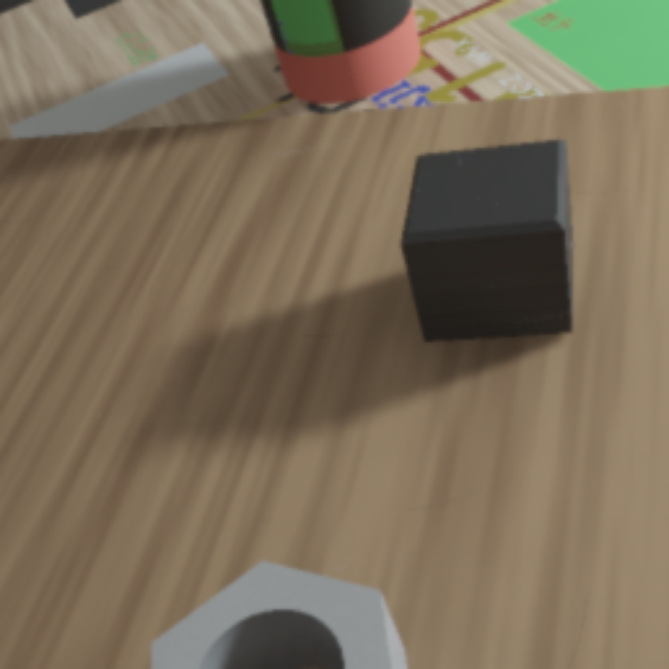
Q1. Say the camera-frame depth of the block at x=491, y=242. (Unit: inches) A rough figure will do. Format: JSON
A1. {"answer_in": 8}

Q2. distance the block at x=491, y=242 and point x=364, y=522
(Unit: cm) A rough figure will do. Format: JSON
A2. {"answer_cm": 6}

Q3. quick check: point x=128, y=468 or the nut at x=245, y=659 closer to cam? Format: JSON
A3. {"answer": "nut at x=245, y=659"}

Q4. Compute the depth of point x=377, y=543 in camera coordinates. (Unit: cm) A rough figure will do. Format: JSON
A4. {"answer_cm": 18}

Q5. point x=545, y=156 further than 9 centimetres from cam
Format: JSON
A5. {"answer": true}

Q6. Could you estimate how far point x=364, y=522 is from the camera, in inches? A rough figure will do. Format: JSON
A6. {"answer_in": 7}

